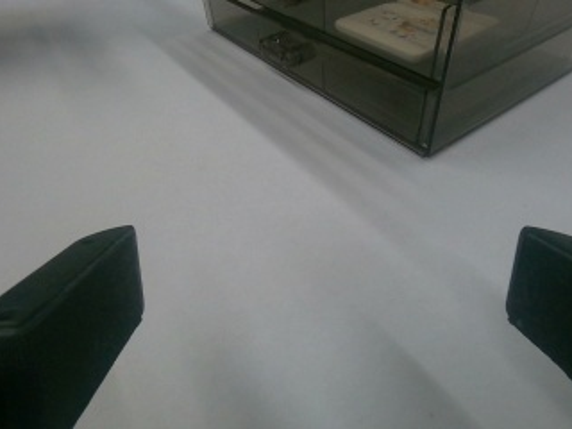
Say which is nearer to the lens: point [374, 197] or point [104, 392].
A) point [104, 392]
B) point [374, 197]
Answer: A
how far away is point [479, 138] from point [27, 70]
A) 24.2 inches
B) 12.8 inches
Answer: B
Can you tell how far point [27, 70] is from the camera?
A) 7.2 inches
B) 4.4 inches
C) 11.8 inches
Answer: C
